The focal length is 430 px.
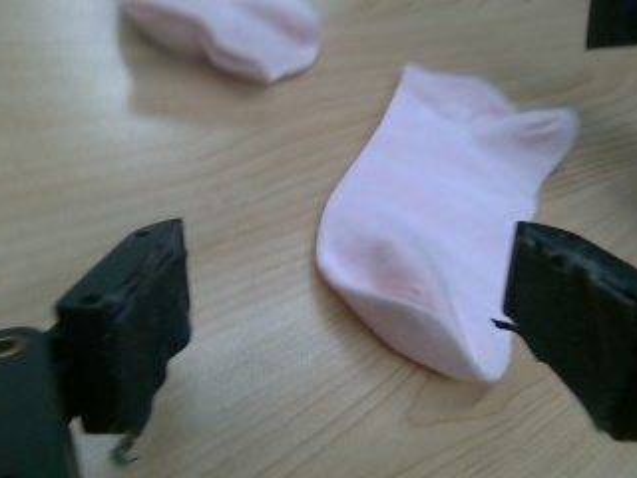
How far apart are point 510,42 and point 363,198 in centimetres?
21.7

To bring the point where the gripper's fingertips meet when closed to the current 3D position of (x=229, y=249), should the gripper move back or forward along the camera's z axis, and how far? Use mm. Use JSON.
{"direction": "forward", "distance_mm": 34}

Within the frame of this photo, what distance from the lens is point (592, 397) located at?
0.245ft

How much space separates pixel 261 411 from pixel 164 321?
0.172 ft

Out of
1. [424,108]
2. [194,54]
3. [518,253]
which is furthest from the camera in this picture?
[424,108]

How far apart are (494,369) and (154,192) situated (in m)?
0.13

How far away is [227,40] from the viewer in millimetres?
187

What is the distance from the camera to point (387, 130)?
21.0 centimetres

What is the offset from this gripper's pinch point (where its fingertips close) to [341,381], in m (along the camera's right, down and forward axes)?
(0.001, 0.036, 0.018)

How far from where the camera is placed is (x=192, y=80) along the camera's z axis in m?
0.20

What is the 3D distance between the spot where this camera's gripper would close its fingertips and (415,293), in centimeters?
4.2

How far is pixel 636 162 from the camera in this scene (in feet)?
0.85

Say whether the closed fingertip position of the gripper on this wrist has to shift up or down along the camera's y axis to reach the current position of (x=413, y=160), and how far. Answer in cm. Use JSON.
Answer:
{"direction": "up", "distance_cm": 4.4}

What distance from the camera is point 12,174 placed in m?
0.14

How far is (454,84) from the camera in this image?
0.830 feet

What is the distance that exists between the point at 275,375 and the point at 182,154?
93 millimetres

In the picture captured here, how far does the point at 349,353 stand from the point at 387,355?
0.01 metres

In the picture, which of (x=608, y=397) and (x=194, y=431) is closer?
(x=608, y=397)

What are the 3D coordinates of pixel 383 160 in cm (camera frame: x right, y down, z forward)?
(2.9, -3.5, 19.6)

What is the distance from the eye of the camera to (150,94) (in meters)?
0.18

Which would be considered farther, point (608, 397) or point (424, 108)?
point (424, 108)

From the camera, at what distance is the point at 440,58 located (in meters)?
0.27

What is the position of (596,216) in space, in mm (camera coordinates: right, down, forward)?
(137, -11, 216)

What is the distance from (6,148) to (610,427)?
186mm

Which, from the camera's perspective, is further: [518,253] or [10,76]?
[10,76]

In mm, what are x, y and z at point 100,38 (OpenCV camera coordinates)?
(-101, -93, 196)

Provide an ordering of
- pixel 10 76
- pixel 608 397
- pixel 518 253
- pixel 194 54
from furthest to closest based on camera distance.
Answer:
pixel 194 54 → pixel 10 76 → pixel 518 253 → pixel 608 397
